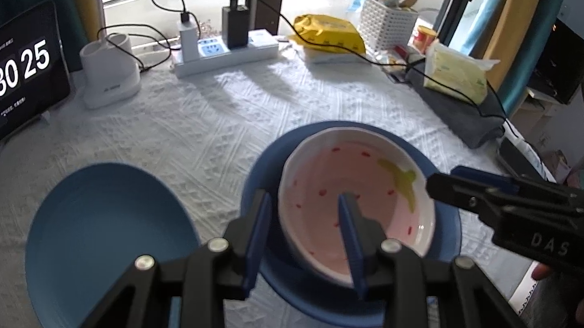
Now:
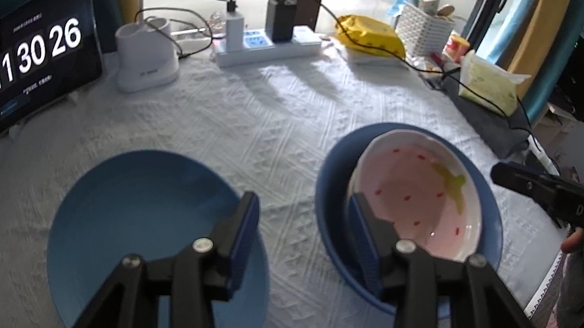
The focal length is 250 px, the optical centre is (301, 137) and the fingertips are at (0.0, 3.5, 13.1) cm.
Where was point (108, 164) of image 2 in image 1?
[73, 177]
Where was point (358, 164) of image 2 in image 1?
[286, 166]
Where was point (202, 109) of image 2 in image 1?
[159, 120]
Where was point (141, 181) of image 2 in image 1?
[101, 193]
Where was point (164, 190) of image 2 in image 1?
[121, 199]
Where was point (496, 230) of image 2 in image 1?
[454, 228]
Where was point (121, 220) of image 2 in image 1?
[87, 230]
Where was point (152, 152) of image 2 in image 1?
[110, 165]
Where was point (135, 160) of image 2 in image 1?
[96, 173]
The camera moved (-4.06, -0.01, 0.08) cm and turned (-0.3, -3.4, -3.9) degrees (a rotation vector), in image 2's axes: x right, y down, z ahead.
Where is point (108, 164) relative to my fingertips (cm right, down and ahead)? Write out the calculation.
In image 1: (73, 177)
Lens distortion: too large to triangulate
Depth ≈ 17.1 cm
Right of the camera ≈ -17.0 cm
Down from the camera ≈ 2.3 cm
Offset = (right, down, depth) - fingertips = (-17.0, 2.3, 17.1) - (0.0, 3.5, 13.1) = (-17.0, -1.2, 4.0) cm
Between the fingers? no
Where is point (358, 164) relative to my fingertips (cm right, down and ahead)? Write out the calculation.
In image 1: (286, 166)
Lens distortion: small
Without the rotation = (286, 166) rotated by (0.3, 3.4, 3.9) degrees = (299, 164)
Disparity in x = 299 - 358 = -59 px
Pixels from centre = 299 - 301 = -2 px
Depth = (focal length * move right - pixels from centre * move ahead) / disparity = (250 * (-4.06) - (-2) * 0.08) / (-59) = (-1015 - (-0.16)) / (-59) = -1014.84 / (-59) = 17.2 cm
Right of the camera = (x - centre x) * depth / focal length = (358 - 301) * 17.2 / 250 = 3.9 cm
Down from the camera = (y - centre y) * depth / focal length = (164 - 137) * 17.2 / 250 = 1.9 cm
Offset = (right, down, depth) - fingertips = (3.9, 1.9, 17.2) - (0.0, 3.5, 13.1) = (3.9, -1.6, 4.1) cm
Between the fingers? no
